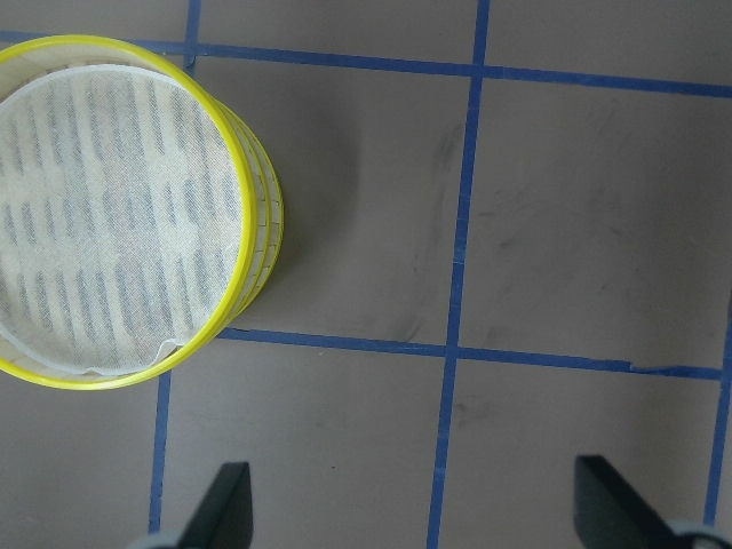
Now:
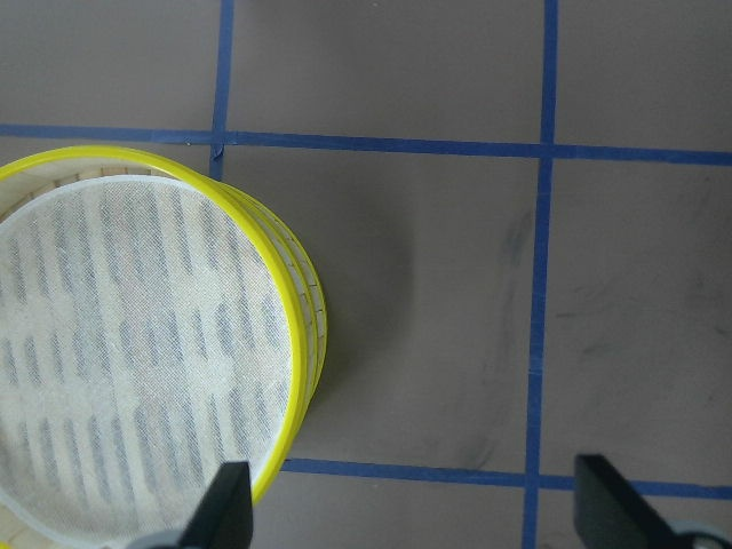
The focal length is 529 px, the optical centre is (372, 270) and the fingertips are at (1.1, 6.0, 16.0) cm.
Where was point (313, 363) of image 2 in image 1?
[265, 235]
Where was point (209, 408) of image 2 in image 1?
[178, 266]
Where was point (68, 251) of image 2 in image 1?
[58, 130]
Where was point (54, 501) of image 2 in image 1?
[47, 339]
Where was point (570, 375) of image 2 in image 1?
[487, 265]
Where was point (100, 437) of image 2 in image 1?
[86, 287]
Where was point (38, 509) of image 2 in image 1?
[34, 345]
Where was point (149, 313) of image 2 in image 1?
[127, 185]
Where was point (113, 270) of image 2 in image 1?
[97, 148]
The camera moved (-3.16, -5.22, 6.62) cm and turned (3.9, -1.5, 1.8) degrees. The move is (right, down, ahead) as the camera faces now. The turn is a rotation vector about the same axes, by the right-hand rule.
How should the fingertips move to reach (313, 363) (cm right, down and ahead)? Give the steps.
Match in image 1: (265, 235)
Lens distortion: small
With the camera's turn undone = (265, 235) rotated by (-3.9, 1.5, -1.8) degrees = (279, 274)
Shift in y = 274 - 363 = -89 px
Pixels from centre = 274 - 270 = 4 px
Depth = (focal length × move down - pixels from centre × move ahead) / shift = (529 × (-5.22) - 4 × 6.62) / (-89) = (-2761.38 - 26.48) / (-89) = -2787.86 / (-89) = 31.3 cm
Right of the camera = (x - centre x) × depth / focal length = (313 - 372) × 31.3 / 529 = -3.5 cm
Down from the camera = (y - centre y) × depth / focal length = (363 - 270) × 31.3 / 529 = 5.5 cm
From the fingertips = (right, down, depth) - fingertips = (-3.5, 5.5, 31.3) - (1.1, 6.0, 16.0) = (-4.6, -0.5, 15.3) cm
Would the fingertips close on that exact spot? no
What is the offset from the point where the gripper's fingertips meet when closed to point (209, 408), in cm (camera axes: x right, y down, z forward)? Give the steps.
Match in image 1: (178, 266)
Lens distortion: small
With the camera's turn undone = (178, 266) rotated by (-3.9, 1.5, -1.8) degrees = (194, 308)
Shift in y = 308 - 408 = -100 px
Pixels from centre = 308 - 270 = 38 px
Depth = (focal length × move down - pixels from centre × move ahead) / shift = (529 × (-5.22) - 38 × 6.62) / (-100) = (-2761.38 - 251.56) / (-100) = -3012.94 / (-100) = 30.1 cm
Right of the camera = (x - centre x) × depth / focal length = (209 - 372) × 30.1 / 529 = -9.3 cm
Down from the camera = (y - centre y) × depth / focal length = (408 - 270) × 30.1 / 529 = 7.9 cm
From the fingertips = (right, down, depth) - fingertips = (-9.3, 7.9, 30.1) - (1.1, 6.0, 16.0) = (-10.4, 1.9, 14.1) cm
Would the fingertips close on that exact spot? no
